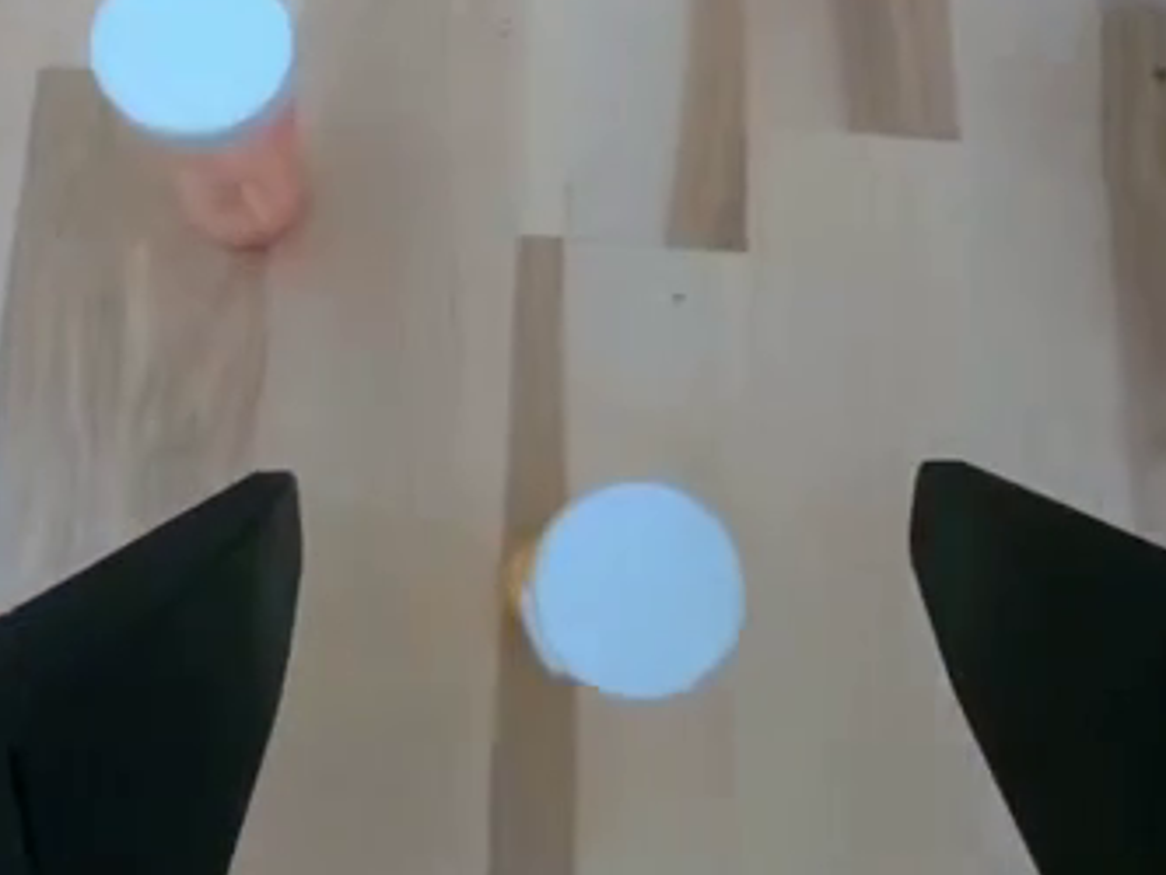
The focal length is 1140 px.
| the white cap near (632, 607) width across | 2.7 cm. |
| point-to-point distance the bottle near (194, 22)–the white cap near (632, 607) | 9.4 cm. |
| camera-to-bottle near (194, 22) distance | 15.0 cm. |
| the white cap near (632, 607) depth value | 13.9 cm. |
